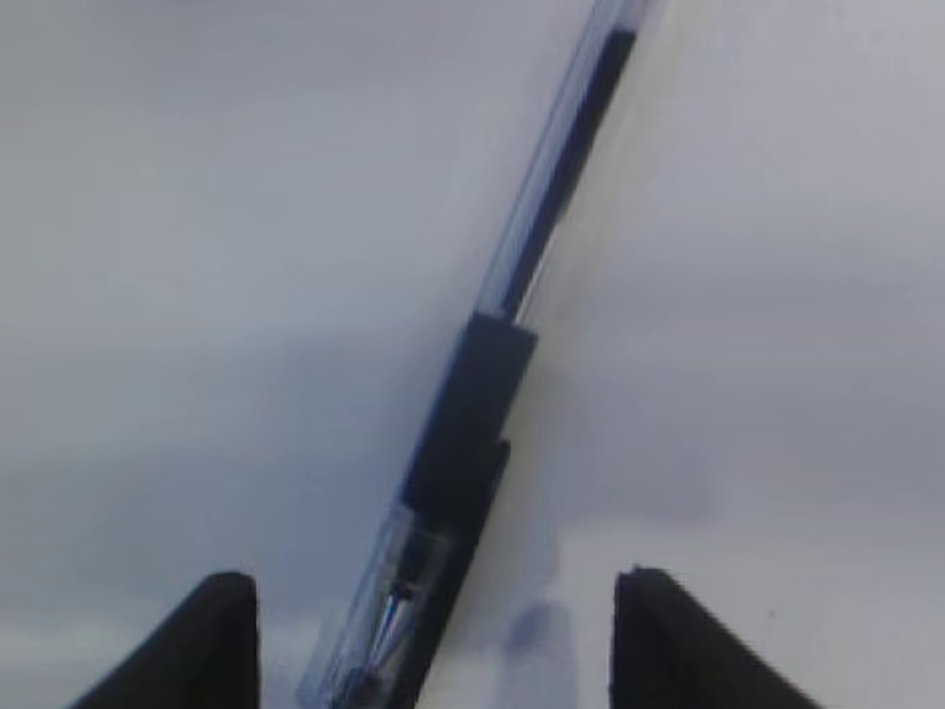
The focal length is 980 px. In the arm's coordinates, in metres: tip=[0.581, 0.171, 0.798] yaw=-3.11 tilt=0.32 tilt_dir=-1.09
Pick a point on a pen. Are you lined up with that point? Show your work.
Pen: pixel (429, 535)
Going straight down, the gripper lands at: (452, 590)
Gap right in the image ≈ -0.003 m
Gap up in the image ≈ 0.008 m
Image right, in the arm's axes = (cos(yaw), sin(yaw)) = (cos(-3.11), sin(-3.11)) = (-1.000, -0.032)
Image up, in the arm's axes = (-sin(yaw), cos(yaw)) = (0.032, -1.000)
Move = gap right × image right + gap up × image up = -0.003 × (-1.000, -0.032) + 0.008 × (0.032, -1.000) = (0.003, -0.008) m
Target = tip + move = (0.581, 0.171) + (0.003, -0.008) = (0.584, 0.163) m
Length of the move = √(0.003² + (-0.008)²) = 0.009 m
Lined up (within 0.02 m)? 0.009 < 0.02, so yes
